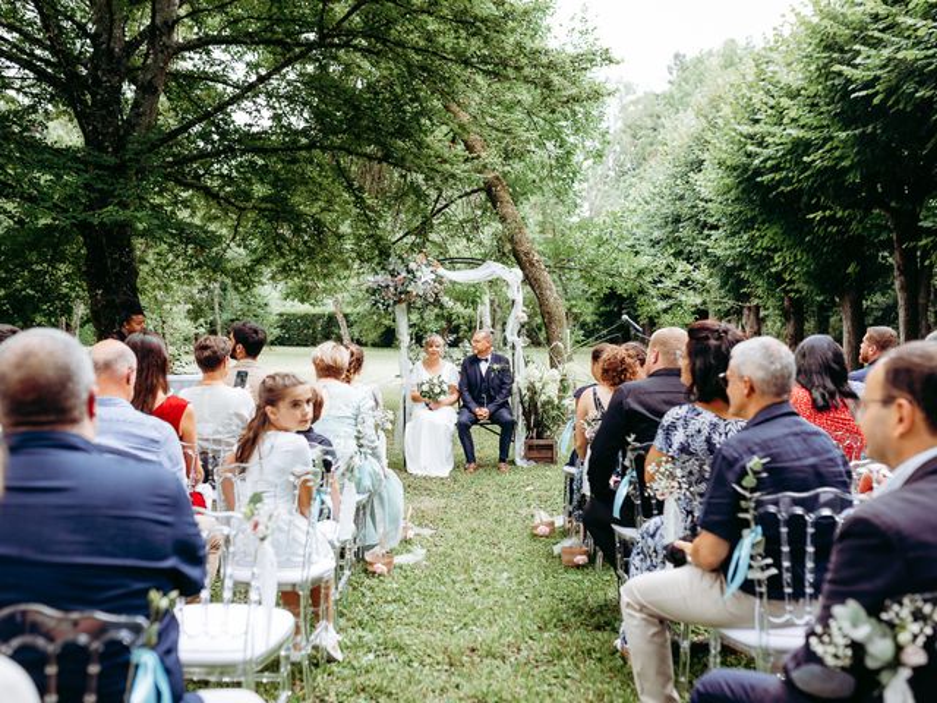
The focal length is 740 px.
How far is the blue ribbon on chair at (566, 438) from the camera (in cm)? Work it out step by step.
Edge pixels: (567, 421), (565, 459)
Physical span ≈ 36.6 cm
Apparent span = sqrt((567 - 565)^2 + (459 - 421)^2) = 38 px
Distance from the camera = focal length * physical span / apparent span = 740 * 36.6 / 38 = 712.7 cm
